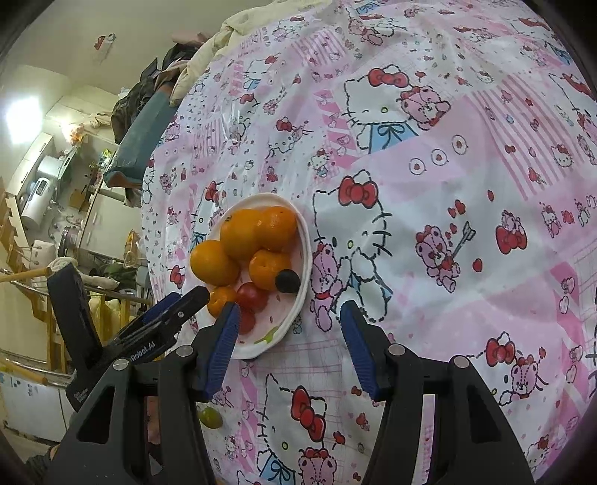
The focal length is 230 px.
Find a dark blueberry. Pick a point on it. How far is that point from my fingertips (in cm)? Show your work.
Where the fingertips would meet: pixel (291, 312), depth: about 12.9 cm
Dark blueberry: pixel (287, 281), depth: about 21.1 cm
Ahead = object depth - fingertip depth = 21.1 - 12.9 = 8.2 cm
Right of the fingertips: about -0.3 cm
Down from the fingertips: about -0.7 cm
Total distance = sqrt(ahead^2 + right^2 + down^2) = sqrt(8.2^2 + (-0.3)^2 + (-0.7)^2) = 8.2 cm
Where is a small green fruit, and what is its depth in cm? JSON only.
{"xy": [211, 417], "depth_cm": 23.1}
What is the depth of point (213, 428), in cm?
22.5
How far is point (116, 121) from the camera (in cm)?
61.9
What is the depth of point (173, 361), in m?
0.069
